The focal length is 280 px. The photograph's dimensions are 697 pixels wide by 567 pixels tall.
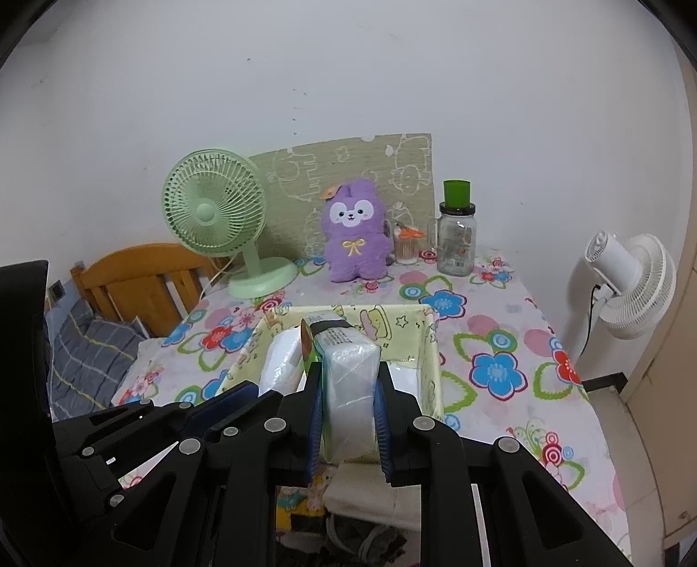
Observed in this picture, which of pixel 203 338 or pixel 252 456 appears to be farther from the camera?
pixel 203 338

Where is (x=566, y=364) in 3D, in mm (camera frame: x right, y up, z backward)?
(304, -107, -288)

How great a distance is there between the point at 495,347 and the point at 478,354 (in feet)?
0.10

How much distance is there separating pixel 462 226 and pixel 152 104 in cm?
86.6

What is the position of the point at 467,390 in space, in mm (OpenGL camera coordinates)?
(144, -126, -295)

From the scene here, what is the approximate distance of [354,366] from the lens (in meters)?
0.10

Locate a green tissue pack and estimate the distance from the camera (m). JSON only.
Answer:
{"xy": [345, 371], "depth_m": 0.097}

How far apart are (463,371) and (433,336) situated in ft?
0.38

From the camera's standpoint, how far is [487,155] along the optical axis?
53.0 centimetres

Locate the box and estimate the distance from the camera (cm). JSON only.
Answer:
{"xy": [433, 366], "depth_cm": 22.0}

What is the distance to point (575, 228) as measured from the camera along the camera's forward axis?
560mm

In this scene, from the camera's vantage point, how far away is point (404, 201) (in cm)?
61.5

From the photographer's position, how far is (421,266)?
1.924ft

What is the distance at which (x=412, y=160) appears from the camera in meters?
0.57

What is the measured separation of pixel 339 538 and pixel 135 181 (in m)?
0.97

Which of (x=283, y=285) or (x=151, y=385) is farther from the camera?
(x=283, y=285)

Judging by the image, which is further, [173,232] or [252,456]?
[173,232]

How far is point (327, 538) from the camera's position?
5.91 inches

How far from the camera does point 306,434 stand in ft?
0.23
